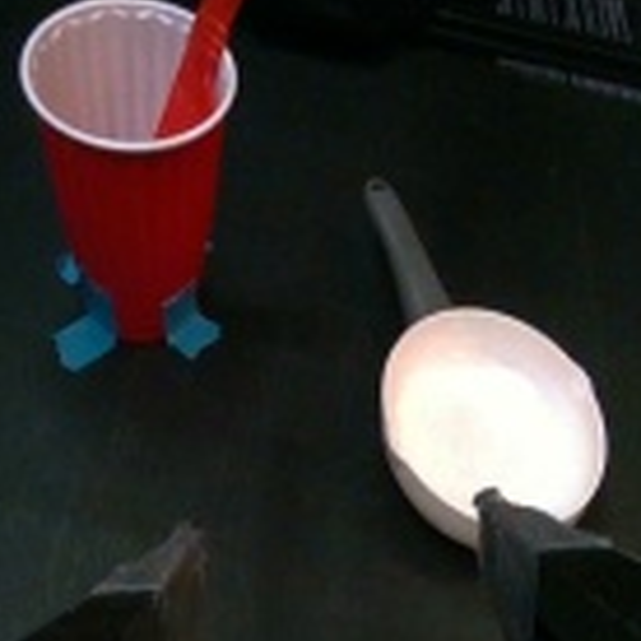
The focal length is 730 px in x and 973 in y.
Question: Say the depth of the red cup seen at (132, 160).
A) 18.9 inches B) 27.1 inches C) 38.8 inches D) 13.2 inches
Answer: D)

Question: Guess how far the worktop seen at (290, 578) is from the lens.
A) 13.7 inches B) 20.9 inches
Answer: A)

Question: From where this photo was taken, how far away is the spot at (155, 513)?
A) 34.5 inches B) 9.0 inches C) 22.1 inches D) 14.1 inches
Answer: D)

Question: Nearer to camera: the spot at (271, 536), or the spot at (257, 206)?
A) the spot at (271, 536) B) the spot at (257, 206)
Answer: A)

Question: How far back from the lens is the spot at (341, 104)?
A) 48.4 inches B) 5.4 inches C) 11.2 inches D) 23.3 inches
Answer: D)

